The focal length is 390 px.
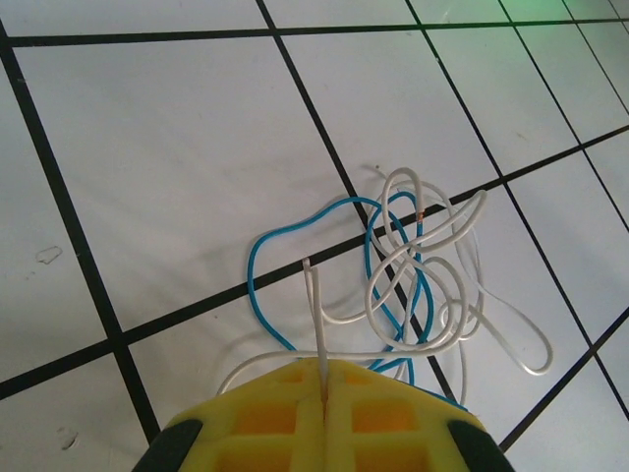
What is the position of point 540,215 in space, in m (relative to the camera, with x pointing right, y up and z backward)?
(0.128, 0.013, -0.218)

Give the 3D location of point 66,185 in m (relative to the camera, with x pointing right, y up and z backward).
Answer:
(-0.074, 0.016, -0.116)

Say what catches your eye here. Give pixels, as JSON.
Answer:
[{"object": "blue cable", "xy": [251, 276]}, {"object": "white cable", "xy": [314, 315]}]

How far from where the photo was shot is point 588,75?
305 millimetres

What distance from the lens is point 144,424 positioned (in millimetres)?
106

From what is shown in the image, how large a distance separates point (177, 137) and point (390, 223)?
0.092 metres

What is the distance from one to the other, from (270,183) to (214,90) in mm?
42

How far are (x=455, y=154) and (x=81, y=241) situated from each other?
17.3cm

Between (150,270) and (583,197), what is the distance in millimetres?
257

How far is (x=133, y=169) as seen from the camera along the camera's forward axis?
0.126 m

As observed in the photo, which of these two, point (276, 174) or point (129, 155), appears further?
point (276, 174)

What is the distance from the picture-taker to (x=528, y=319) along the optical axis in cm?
18.6

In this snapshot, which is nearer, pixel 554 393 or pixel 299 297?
pixel 299 297

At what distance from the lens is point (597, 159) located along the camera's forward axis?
10.56 inches

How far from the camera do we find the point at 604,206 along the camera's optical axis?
0.830 feet

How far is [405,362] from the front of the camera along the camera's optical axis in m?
0.147

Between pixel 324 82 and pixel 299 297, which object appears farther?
pixel 324 82

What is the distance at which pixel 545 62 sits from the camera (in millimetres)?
279
